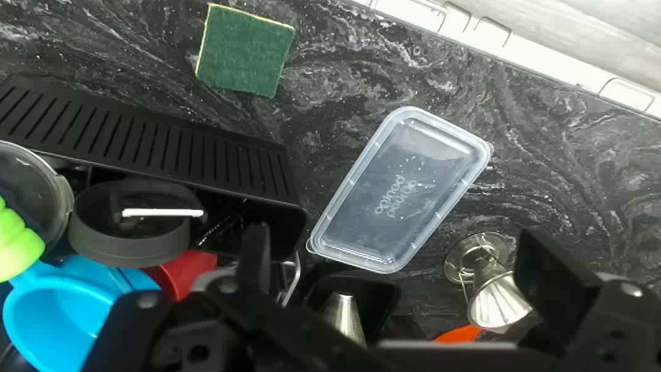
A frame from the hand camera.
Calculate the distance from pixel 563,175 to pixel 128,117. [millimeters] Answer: 518 millimeters.
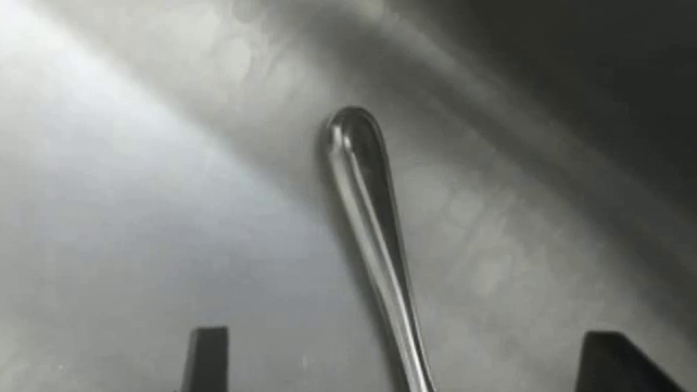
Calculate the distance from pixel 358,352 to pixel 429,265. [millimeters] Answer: 41 millimeters.
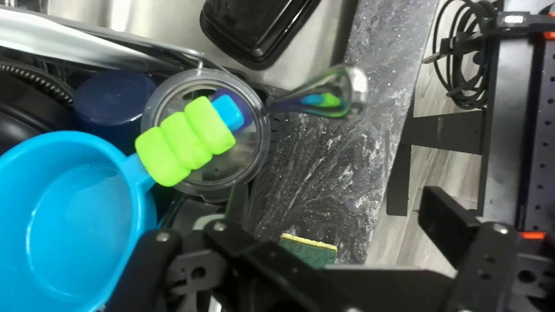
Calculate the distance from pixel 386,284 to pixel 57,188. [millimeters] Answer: 231 millimeters.
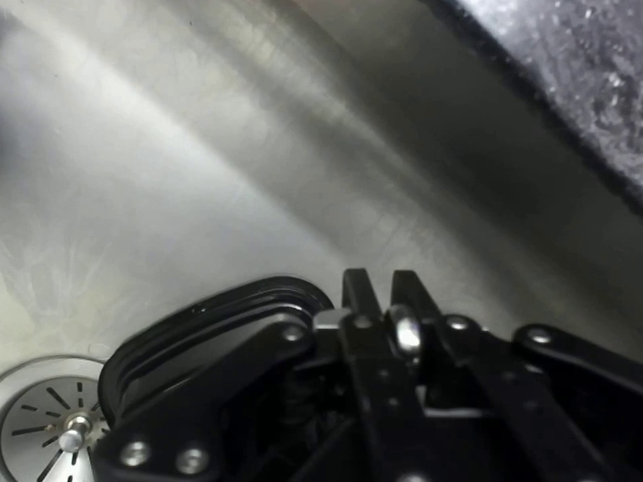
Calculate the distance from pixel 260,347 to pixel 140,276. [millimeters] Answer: 205 millimeters.
